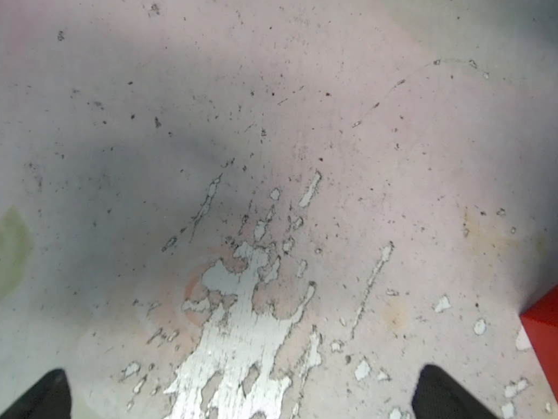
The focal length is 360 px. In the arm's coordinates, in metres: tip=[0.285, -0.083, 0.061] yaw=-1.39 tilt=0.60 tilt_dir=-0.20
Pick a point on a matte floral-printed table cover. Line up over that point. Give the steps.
Matte floral-printed table cover: pixel (240, 312)
Going straight down, the gripper lands at: (210, 310)
Gap right in the picture ~ 0.013 m
Gap up in the picture ~ -0.001 m
Picture right, in the arm's axes = (cos(yaw), sin(yaw)) = (cos(-1.39), sin(-1.39)) = (0.180, -0.984)
Picture up, in the arm's axes = (-sin(yaw), cos(yaw)) = (0.984, 0.180)
Move = gap right * picture right + gap up * picture up = 0.013 * (0.180, -0.984) + (-0.001) * (0.984, 0.180) = (0.001, -0.013) m
New position = tip + move = (0.285, -0.083) + (0.001, -0.013) = (0.286, -0.096) m
Length of the move = sqrt(0.001**2 + (-0.013)**2) = 0.013 m
Lined up before the move (within 0.02 m)? 0.013 < 0.02, so yes
